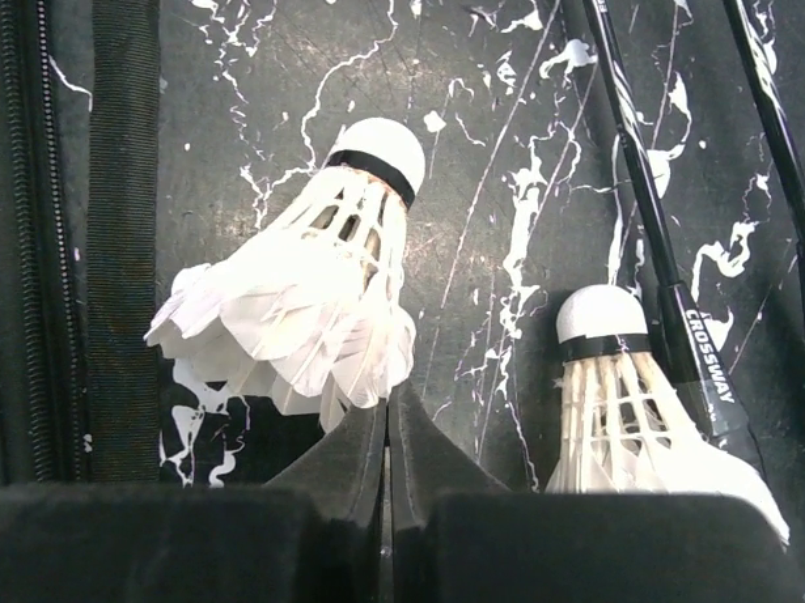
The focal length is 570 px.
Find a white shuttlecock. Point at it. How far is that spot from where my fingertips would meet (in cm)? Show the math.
Where the fingertips would meet: pixel (388, 395), depth ≈ 14.9 cm
White shuttlecock: pixel (284, 319), depth ≈ 12.3 cm
Ahead = object depth - fingertip depth = 12.3 - 14.9 = -2.6 cm
Right of the fingertips ≈ -2.2 cm
Down from the fingertips ≈ -2.0 cm
Total distance = sqrt(ahead^2 + right^2 + down^2) = sqrt((-2.6)^2 + (-2.2)^2 + (-2.0)^2) = 3.9 cm
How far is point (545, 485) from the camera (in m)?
0.190
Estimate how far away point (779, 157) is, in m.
0.188
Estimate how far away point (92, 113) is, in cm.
15.8
